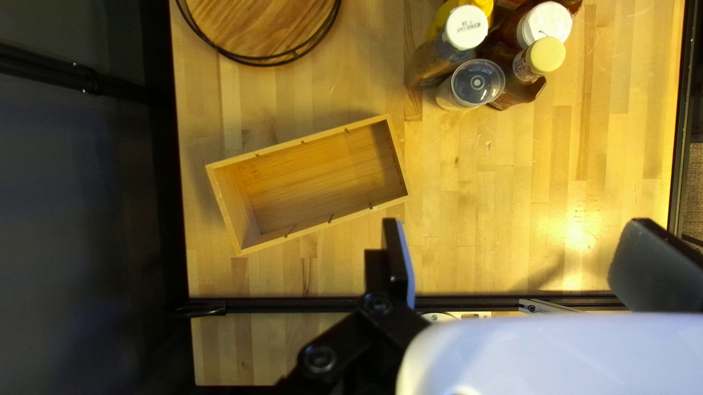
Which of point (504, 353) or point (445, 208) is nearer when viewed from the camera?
point (504, 353)

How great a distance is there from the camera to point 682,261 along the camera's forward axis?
119 millimetres

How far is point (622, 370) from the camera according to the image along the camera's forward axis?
0.07 meters

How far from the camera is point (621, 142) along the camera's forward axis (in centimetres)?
58.9

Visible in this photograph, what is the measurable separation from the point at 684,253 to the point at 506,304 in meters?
0.53

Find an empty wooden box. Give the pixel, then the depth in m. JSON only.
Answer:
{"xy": [314, 180], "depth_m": 0.601}

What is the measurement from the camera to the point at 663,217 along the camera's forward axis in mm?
600

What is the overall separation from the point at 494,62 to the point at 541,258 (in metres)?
0.33

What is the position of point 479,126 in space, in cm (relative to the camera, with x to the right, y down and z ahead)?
(20.1, -12.1, 59.2)

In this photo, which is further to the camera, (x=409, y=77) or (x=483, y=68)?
(x=409, y=77)

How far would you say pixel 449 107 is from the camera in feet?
1.82

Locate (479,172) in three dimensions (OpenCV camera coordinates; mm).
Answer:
(202, -51, 600)

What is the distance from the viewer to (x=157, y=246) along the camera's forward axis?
2.601ft

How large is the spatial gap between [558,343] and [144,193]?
32.08 inches

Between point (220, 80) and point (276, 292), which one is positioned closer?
point (220, 80)

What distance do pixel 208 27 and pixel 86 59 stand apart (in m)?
0.25

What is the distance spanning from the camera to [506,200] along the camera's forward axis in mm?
604

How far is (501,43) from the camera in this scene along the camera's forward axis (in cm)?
47.6
